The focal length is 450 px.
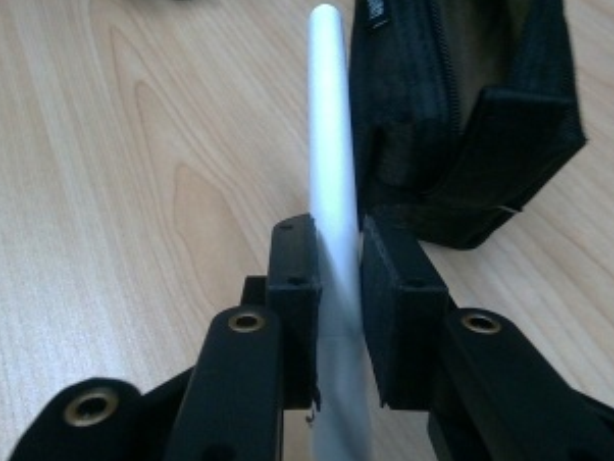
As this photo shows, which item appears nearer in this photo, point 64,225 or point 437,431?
point 437,431

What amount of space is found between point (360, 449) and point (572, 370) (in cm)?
9.8

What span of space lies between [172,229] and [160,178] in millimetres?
27

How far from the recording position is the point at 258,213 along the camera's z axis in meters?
0.176

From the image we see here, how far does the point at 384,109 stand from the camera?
4.93 inches

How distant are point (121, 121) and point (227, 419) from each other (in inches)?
7.07

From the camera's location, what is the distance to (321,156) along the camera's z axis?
12.4 centimetres

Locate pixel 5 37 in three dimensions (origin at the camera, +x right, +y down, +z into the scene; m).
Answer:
(-0.159, -0.102, 0.228)

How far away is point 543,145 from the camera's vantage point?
0.104 meters

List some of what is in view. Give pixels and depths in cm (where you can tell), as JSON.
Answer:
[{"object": "open black zippered fabric pouch", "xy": [462, 103]}, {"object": "slim white pen", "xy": [331, 121], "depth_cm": 13.1}]

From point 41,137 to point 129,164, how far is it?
4.4cm

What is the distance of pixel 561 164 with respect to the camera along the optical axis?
0.429ft

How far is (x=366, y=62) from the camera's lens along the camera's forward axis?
0.454 feet

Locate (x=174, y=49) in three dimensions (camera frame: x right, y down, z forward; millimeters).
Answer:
(-69, -94, 229)

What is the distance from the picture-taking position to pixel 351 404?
0.298ft

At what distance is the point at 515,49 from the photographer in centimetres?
13.1

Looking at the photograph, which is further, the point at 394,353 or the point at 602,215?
the point at 602,215

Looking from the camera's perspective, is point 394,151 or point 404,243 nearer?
point 404,243
